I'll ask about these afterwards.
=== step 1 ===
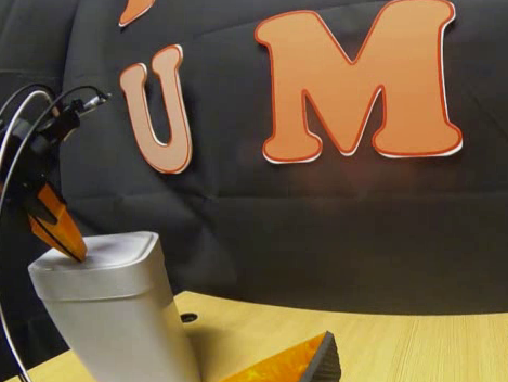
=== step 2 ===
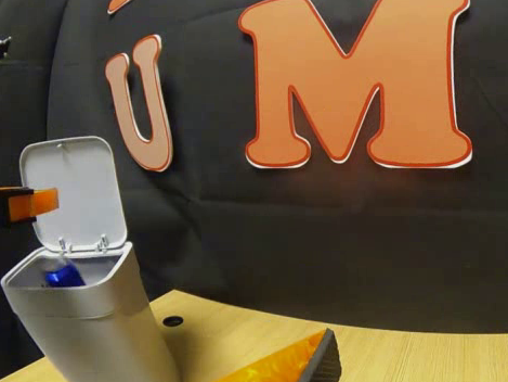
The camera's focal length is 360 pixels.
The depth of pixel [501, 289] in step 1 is 527 mm.
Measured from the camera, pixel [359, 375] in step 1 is 488 mm away.
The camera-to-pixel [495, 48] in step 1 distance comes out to 422 mm.
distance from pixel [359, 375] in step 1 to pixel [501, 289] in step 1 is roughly 346 mm
